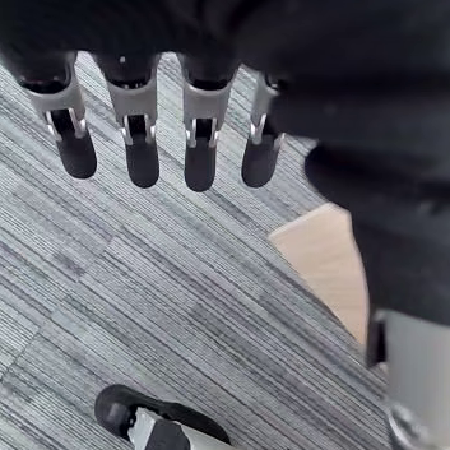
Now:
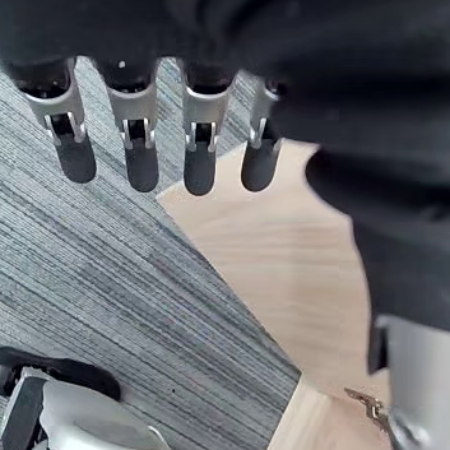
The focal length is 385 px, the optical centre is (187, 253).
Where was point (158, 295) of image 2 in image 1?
[270, 340]
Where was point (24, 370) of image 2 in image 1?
[139, 411]
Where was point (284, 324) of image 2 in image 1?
hidden
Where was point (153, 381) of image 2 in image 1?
[266, 437]
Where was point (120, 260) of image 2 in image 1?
[230, 302]
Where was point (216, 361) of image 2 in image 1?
[336, 419]
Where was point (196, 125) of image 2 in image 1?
on the gripper
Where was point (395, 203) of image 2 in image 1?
on the gripper
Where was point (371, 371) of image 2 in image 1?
on the gripper
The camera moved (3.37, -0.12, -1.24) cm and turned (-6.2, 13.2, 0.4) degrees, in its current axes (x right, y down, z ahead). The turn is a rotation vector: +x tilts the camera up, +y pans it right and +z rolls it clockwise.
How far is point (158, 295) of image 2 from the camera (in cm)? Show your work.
Same point in image 1: (270, 340)
Lens distortion: small
With the camera's turn undone = (270, 340) rotated by (6.2, -13.2, -0.4) degrees = (180, 295)
Shift in x = 180 − 158 = 22 px
Pixels from centre = 180 − 187 = -7 px
Depth = (focal length × move right − pixels from centre × move ahead) / shift = (385 × 3.37 − (-7) × (-1.24)) / 22 = (1297.45 − 8.68) / 22 = 1288.77 / 22 = 58.6 cm
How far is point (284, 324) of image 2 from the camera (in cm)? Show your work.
Same point in image 1: hidden, so can't triangulate
Depth by eye ≈ 54.4 cm
